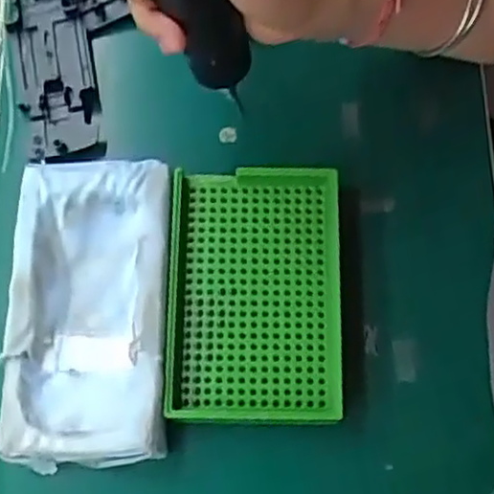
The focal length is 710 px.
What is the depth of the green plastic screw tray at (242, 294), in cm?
38.1
